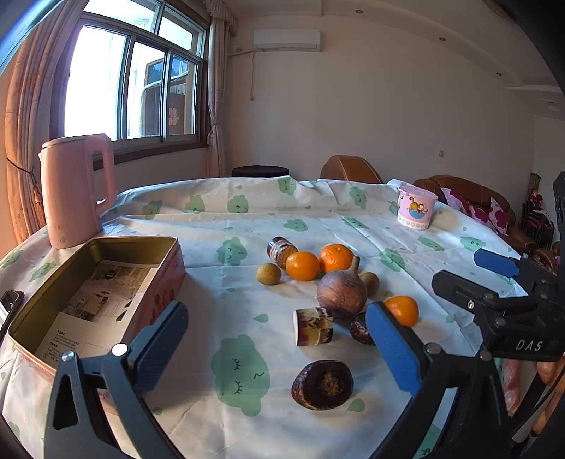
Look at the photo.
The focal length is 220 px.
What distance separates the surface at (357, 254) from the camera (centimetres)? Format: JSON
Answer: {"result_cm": 31.1}
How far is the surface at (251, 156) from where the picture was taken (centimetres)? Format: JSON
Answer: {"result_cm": 249.3}
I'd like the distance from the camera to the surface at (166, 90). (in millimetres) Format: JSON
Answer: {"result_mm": 1335}
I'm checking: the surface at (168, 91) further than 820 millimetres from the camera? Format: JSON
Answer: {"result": true}
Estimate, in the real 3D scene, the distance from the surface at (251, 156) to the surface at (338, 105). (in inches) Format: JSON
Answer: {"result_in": 48.4}
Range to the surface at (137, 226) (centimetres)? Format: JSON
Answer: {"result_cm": 35.9}
